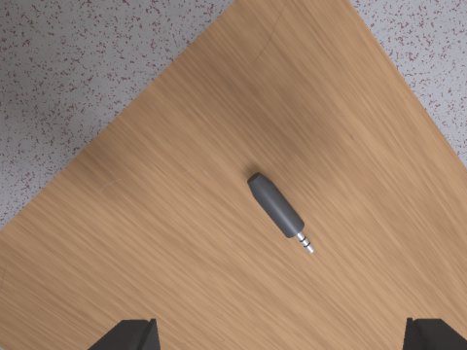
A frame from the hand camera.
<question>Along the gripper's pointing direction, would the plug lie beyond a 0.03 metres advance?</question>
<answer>Yes.</answer>
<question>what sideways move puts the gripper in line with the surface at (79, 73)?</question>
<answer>Left 0.078 metres.</answer>
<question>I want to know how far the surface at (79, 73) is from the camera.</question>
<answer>About 0.138 metres.</answer>
